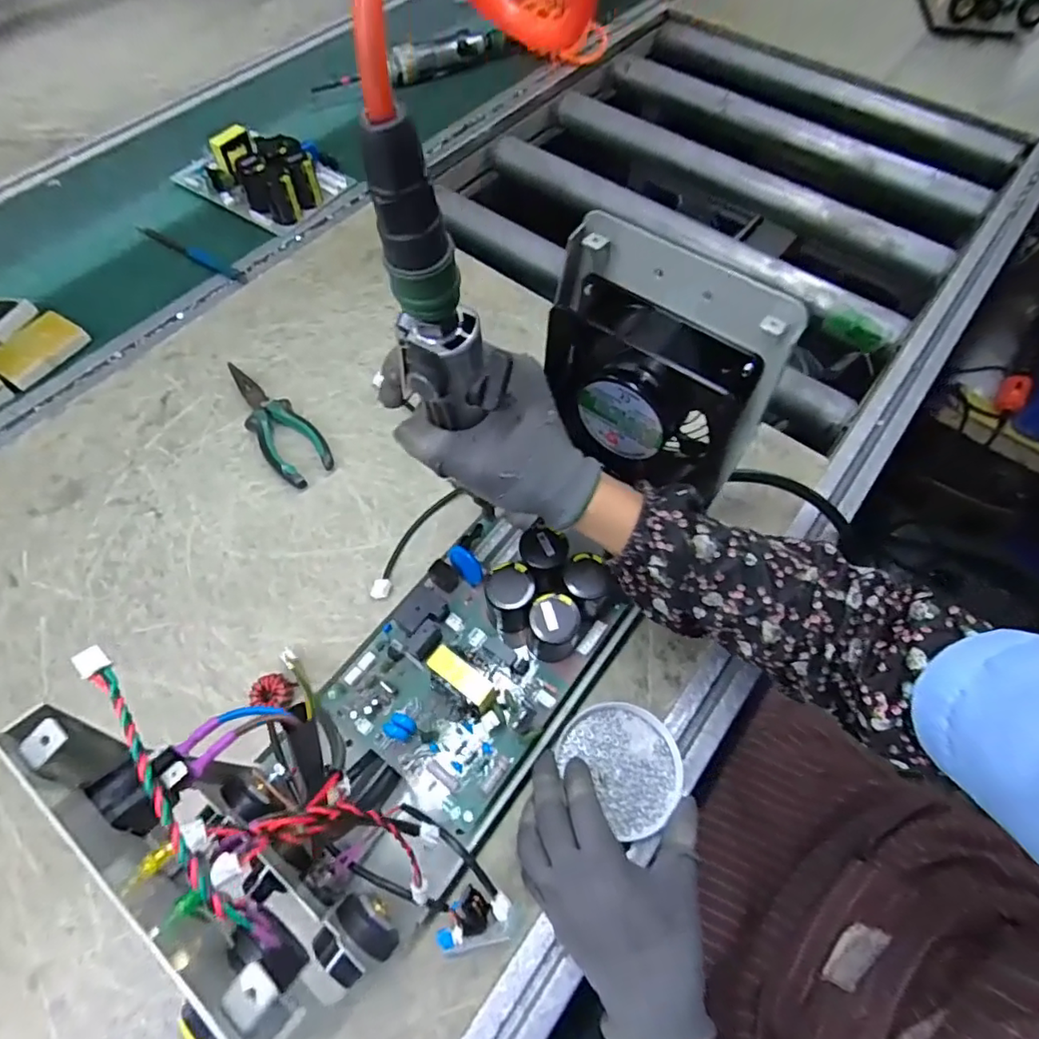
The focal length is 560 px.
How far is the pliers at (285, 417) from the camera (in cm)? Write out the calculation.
Edge pixels: (227, 363), (333, 469)
True size across the line of sight: about 14.1 cm
Size in pixels = sqrt((333 - 227)^2 + (469 - 363)^2) = 150 px
Distance = focal length * true size / size in pixels = 560 * 14.1 / 150 = 52.6 cm
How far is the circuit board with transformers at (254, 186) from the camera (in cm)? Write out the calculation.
Edge pixels: (171, 176), (354, 180)
True size across the line of sight: about 22.2 cm
Size in pixels = sqrt((354 - 171)^2 + (180 - 176)^2) = 183 px
Distance = focal length * true size / size in pixels = 560 * 22.2 / 183 = 67.9 cm
